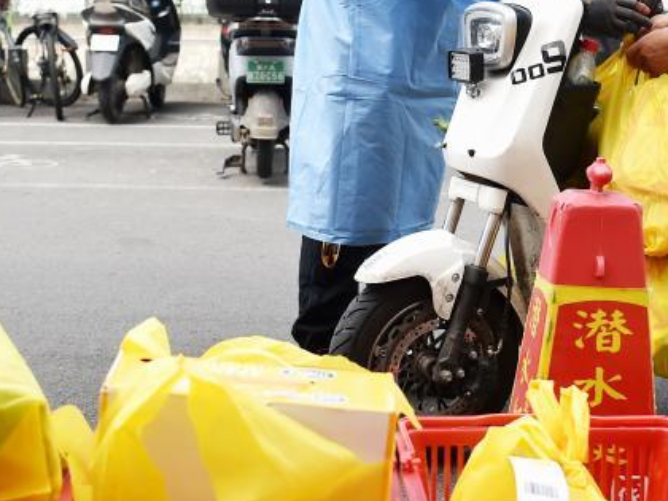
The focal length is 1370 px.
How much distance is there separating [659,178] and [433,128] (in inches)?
39.7

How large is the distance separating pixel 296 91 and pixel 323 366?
87.4 inches

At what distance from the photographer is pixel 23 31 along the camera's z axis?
43.3 feet

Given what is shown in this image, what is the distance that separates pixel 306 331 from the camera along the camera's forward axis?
13.4ft

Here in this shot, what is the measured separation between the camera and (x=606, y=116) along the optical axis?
10.9 feet

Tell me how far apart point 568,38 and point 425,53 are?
0.70m

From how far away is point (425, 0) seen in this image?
374 cm

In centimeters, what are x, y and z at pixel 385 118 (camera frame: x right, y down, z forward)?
(14, -37, 380)

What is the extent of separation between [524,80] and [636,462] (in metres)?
1.20

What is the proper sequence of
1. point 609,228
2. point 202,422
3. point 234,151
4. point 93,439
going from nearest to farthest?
point 202,422
point 93,439
point 609,228
point 234,151

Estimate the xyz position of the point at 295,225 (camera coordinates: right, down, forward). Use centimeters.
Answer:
(-11, -7, 396)

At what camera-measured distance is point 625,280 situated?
2.64 m

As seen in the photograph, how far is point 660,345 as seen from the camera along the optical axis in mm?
3073

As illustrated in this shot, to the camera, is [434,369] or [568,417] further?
[434,369]

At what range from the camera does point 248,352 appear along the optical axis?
1916 mm

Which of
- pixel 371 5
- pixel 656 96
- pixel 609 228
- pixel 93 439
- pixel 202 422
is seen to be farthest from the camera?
pixel 371 5

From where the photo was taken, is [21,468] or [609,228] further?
[609,228]

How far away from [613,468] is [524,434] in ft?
1.62

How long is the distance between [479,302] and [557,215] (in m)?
0.76

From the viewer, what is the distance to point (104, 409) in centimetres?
180

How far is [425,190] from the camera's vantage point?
398 centimetres

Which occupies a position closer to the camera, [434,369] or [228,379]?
[228,379]

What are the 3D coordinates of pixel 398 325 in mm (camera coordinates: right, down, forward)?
(163, 188, 3467)
